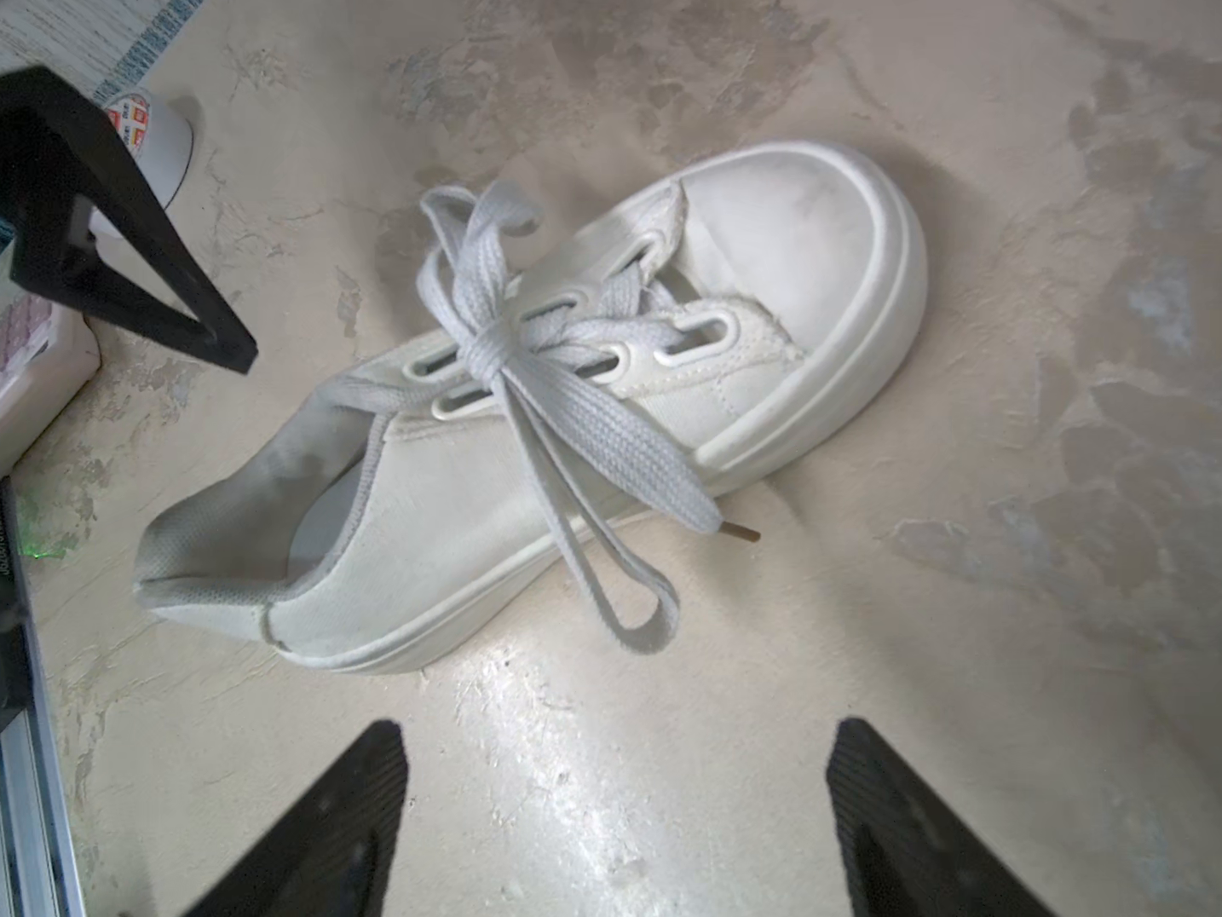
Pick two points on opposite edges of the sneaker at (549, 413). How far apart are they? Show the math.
Actual span ~ 20.6 cm
Endpoints: (336, 669), (777, 143)
Span in pixels = sqrt((777 - 336)**2 + (669 - 143)**2) = 686 px
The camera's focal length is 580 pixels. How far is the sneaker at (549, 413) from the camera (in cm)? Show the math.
Distance from the camera = focal length * actual span / span in pixels = 580 * 20.6 / 686 = 17.4 cm
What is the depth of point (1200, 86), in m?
0.173
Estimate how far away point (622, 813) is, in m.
0.187
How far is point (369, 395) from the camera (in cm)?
15.3
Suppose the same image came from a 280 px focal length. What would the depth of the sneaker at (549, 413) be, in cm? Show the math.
Distance from the camera = focal length * actual span / span in pixels = 280 * 20.6 / 686 = 8.4 cm
